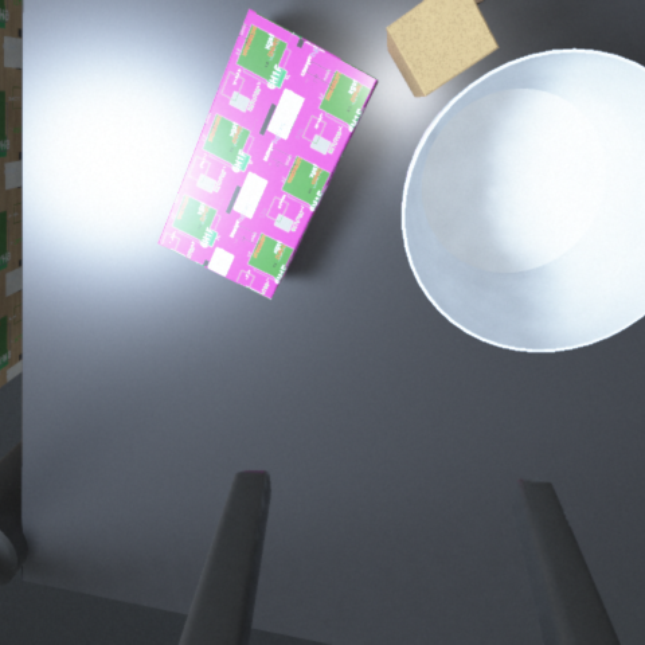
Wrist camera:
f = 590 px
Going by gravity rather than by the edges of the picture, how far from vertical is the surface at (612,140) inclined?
Approx. 13°
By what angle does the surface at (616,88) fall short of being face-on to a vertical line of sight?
Approx. 83°
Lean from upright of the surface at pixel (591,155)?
Approx. 90°
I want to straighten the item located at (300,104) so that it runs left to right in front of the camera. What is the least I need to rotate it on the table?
Approx. 64°
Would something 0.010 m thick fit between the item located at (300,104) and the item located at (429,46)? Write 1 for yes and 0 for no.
1
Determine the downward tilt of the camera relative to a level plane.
Approx. 68°
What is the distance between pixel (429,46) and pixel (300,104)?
Approx. 0.114 m
